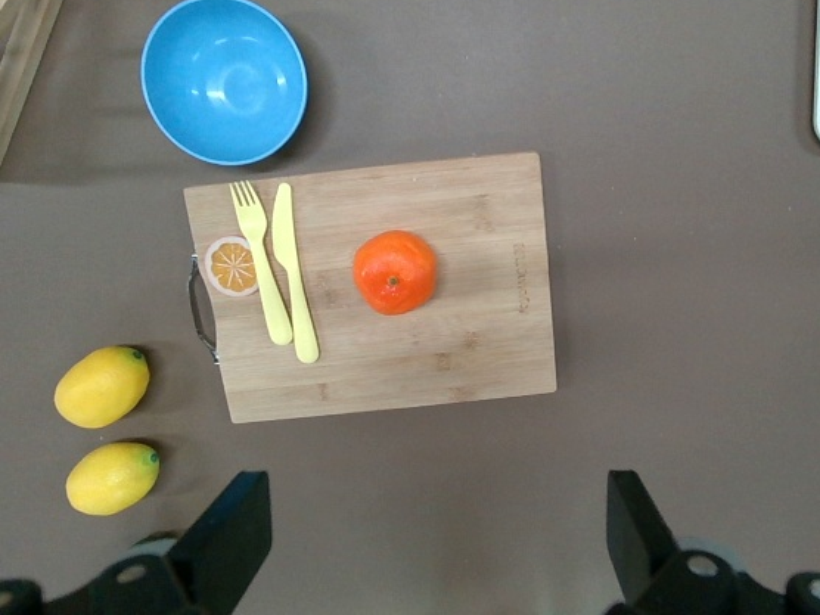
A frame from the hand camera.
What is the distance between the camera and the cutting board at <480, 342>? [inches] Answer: Estimated at 22.1 inches.
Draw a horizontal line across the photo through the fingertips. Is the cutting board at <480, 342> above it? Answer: Yes.
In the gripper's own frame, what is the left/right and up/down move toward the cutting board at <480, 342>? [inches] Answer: Move 0.5 inches to the right and 1.8 inches down.
